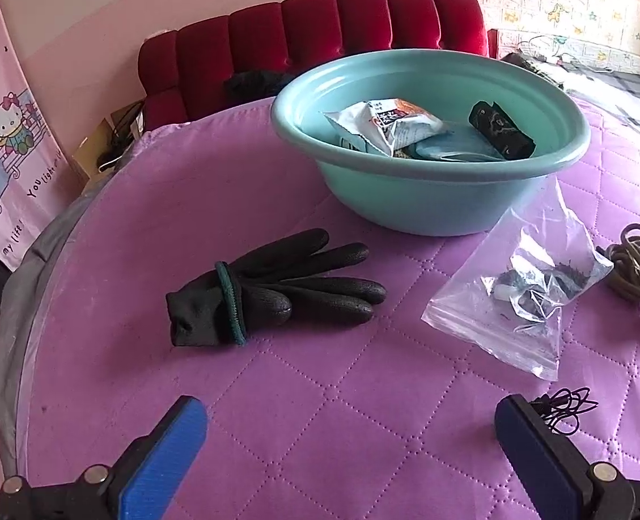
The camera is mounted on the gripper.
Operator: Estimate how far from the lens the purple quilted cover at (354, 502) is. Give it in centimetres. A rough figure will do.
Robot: 16 centimeters.
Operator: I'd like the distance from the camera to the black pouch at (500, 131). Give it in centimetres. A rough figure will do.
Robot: 30 centimeters.
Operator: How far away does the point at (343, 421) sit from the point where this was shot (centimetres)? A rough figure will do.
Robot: 19 centimeters.
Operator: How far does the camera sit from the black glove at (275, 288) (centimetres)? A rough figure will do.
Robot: 22 centimeters.
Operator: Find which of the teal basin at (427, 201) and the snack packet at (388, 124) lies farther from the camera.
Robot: The snack packet.
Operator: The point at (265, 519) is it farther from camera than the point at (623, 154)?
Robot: Nope.
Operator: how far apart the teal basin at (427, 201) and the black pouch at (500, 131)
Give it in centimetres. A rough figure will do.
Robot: 17 centimeters.
